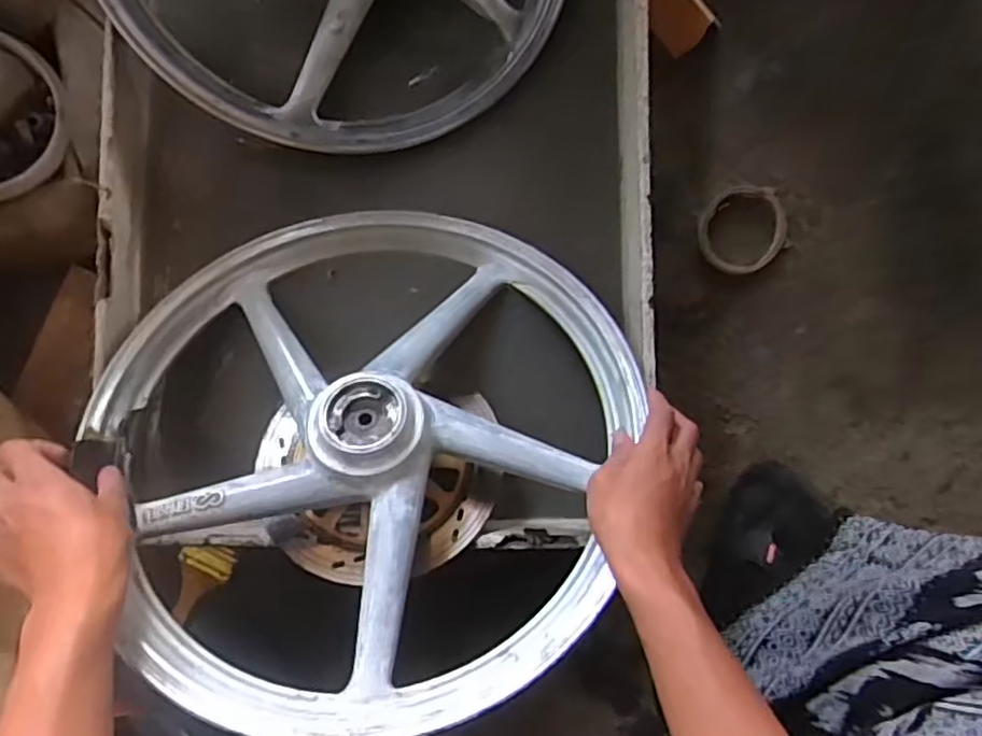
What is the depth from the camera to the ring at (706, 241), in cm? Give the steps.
Opposite edges: (744, 182), (743, 275)
True size across the view: about 9.1 cm
Size in the image = sqrt((744 - 743)^2 + (275 - 182)^2) = 93 px
Focal length: about 680 px
Distance from the camera = focal length * true size / size in the image = 680 * 9.1 / 93 = 66.5 cm
